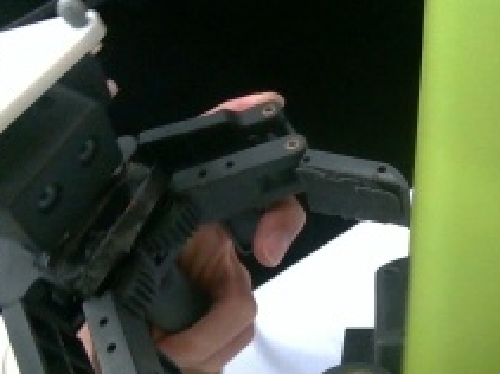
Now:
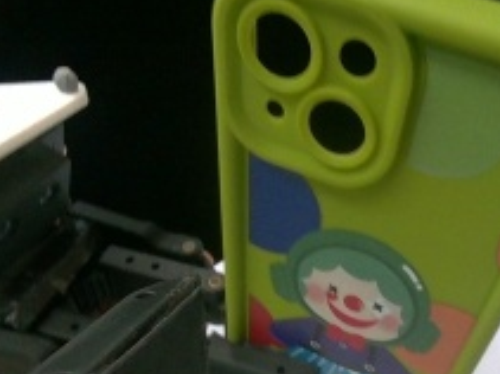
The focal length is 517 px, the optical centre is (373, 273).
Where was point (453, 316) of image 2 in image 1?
out of view
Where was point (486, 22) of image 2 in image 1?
out of view
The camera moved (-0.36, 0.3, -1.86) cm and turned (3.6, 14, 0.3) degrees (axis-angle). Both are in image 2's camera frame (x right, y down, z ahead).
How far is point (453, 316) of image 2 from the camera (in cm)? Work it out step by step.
In image 1: out of view, so can't triangulate
Estimated depth ≈ 12.8 cm
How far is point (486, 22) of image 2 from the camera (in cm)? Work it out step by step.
In image 1: out of view, so can't triangulate
Estimated depth ≈ 8.1 cm
